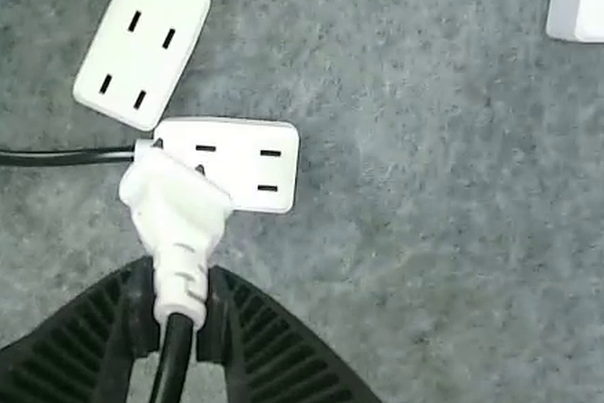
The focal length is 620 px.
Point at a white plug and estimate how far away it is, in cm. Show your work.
Location: (142, 46)
Edge pixels: (105, 15), (190, 55)
Span in the image = sqrt((190 - 105)**2 + (55 - 15)**2) = 94 px
Physical span ~ 2.9 cm
Depth = focal length * physical span / span in the image = 620 * 2.9 / 94 = 19.1 cm
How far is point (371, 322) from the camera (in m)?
0.255
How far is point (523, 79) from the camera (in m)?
0.234
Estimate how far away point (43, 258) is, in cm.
23.4
